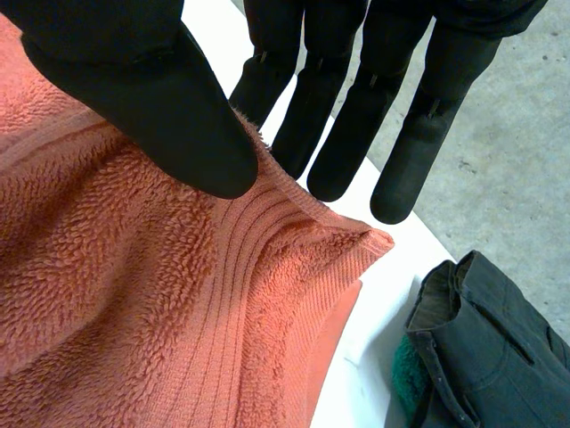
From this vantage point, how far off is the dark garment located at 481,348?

Approx. 8 inches

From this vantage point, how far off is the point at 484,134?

Approx. 20 inches

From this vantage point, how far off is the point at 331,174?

Approx. 5 inches

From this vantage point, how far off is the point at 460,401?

Approx. 8 inches

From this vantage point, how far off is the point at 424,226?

Approx. 23 inches

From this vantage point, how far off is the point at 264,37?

Approx. 5 inches

